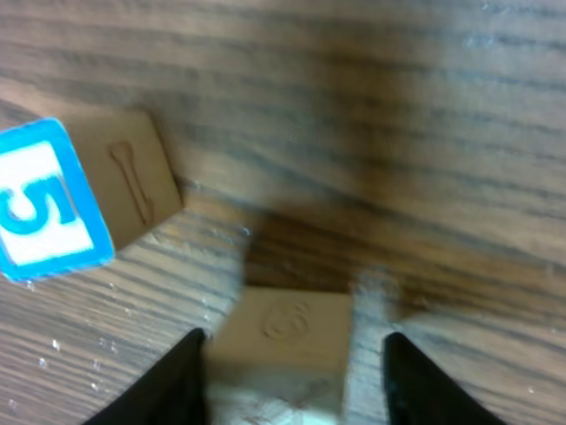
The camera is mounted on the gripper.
(1) What is the lateral distance, with direction, from the gripper tips to the bright blue printed cube (cm)? Number only. Count right as positive.
Solution: -5.8
(2) Range to the bright blue printed cube (cm)? Number only.
Solution: 7.6
(3) quick one: wrist camera frame, up or down for the fingers to point at the bright blue printed cube
Solution: up
